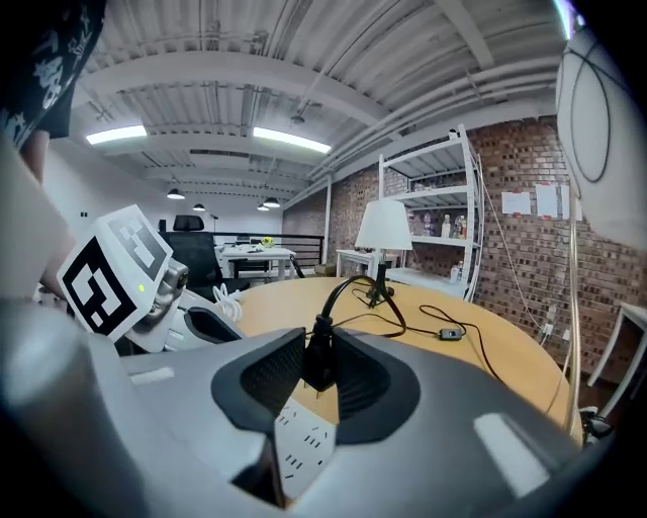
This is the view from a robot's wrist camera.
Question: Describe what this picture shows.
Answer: A gripper holds a black cord by its end above a white power outlet strip, with a round wooden table, a lamp, shelves and a brick wall in an office-like room beyond.

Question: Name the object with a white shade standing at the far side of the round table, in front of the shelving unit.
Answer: A table lamp

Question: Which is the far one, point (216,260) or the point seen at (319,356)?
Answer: point (216,260)

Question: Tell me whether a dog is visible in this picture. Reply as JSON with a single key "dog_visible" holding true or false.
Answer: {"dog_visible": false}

